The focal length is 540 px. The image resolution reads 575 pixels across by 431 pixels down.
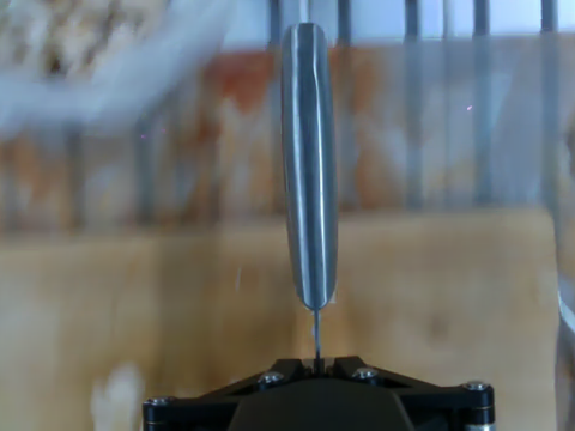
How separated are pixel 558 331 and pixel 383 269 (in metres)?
0.124

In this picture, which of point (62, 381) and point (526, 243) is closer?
point (526, 243)

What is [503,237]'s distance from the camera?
0.335 metres

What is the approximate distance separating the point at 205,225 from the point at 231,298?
0.049 m

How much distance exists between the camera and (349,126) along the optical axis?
1.121 ft

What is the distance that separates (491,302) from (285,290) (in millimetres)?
131

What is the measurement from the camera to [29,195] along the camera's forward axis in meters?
0.369

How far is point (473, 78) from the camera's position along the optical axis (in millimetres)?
350

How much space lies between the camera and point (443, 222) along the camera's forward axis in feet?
1.106

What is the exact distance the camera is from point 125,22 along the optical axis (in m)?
0.364

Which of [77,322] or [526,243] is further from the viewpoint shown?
[77,322]

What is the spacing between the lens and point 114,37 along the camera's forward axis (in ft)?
1.181

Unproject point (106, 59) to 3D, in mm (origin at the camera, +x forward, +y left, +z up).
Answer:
(359, 116, 100)

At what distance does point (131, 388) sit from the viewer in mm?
353

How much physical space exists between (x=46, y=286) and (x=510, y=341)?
0.979 ft

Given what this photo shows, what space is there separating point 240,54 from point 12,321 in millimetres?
225

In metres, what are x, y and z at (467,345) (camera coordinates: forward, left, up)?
(0.338, -0.115, -0.083)

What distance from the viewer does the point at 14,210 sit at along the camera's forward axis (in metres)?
0.371

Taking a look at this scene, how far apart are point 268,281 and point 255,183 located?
0.063 meters

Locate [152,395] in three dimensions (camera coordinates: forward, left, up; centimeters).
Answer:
(35.1, 8.6, -11.5)
